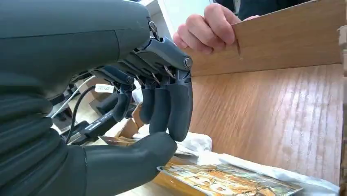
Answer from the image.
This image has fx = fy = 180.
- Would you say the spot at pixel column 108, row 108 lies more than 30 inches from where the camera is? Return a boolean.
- False
